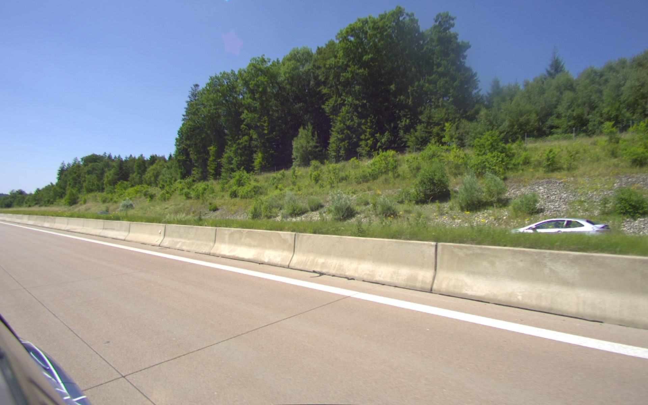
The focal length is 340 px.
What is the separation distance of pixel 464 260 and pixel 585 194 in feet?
93.8

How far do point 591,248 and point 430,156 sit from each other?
1643 inches

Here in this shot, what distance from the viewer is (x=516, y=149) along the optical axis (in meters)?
35.9

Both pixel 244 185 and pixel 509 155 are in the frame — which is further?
pixel 244 185

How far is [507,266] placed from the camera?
506 centimetres

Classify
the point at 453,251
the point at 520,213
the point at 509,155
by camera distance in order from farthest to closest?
the point at 509,155 > the point at 520,213 > the point at 453,251

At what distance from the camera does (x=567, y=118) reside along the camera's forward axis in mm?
47115

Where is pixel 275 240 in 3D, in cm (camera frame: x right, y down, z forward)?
(-110, 97, 853)

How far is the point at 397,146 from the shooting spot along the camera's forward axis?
199ft

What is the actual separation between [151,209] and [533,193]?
7039 centimetres

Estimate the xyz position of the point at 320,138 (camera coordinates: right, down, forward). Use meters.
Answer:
(0.34, -14.11, 78.08)

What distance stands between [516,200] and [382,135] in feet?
120

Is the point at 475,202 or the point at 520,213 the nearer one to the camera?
the point at 520,213

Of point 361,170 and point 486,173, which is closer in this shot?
point 486,173

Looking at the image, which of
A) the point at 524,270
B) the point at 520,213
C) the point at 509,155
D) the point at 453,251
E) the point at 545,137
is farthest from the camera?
the point at 545,137

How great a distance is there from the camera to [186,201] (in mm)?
70068

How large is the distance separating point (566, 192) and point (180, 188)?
73.5 meters

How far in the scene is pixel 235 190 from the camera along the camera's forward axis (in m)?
59.4

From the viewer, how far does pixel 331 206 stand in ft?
130

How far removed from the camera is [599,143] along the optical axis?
115ft

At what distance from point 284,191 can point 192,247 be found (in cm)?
4148

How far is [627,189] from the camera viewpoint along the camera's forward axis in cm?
2290

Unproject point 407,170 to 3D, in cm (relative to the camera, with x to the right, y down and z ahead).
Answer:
(1164, -394, 4413)
